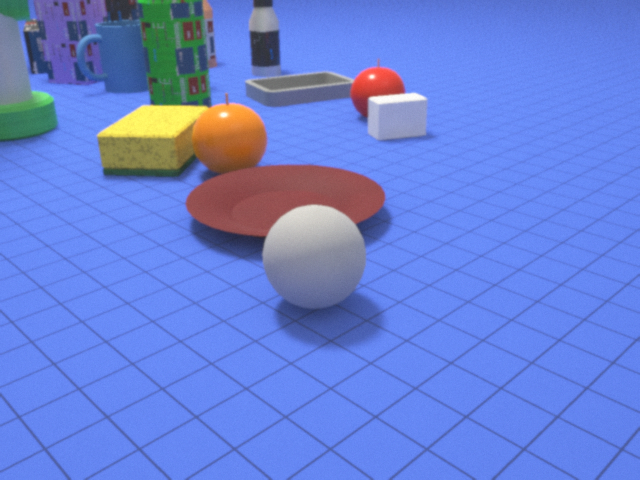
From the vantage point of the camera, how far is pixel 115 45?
2.827ft

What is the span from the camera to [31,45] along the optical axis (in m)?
1.016

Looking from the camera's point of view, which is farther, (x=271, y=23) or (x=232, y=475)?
(x=271, y=23)

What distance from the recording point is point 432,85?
2.972ft

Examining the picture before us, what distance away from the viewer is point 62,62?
94.1cm

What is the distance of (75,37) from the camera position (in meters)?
0.917

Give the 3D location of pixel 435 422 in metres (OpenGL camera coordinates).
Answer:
(0.049, -0.077, -0.272)

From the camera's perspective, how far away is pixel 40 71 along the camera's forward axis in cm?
103.5

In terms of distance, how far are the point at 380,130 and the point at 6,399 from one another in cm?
45.3

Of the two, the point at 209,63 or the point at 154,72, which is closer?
the point at 154,72

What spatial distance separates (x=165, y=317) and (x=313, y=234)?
0.316 ft

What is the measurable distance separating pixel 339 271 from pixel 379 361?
5.0cm

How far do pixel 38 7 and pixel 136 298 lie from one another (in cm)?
72.0

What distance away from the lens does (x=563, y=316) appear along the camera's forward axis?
13.64 inches

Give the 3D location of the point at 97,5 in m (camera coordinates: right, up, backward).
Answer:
(-0.326, 0.344, -0.942)

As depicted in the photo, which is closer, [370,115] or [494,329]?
[494,329]

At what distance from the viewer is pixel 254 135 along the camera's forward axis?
0.540m
